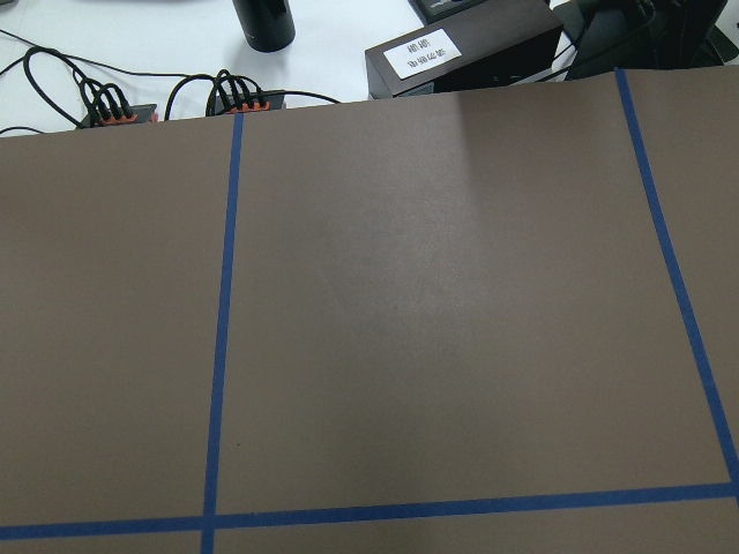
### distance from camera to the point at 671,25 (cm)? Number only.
62.9

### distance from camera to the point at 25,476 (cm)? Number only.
43.7

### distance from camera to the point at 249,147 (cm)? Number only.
55.3

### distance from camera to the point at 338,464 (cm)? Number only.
42.1

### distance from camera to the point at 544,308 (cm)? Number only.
45.9

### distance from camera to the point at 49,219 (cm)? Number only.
53.8

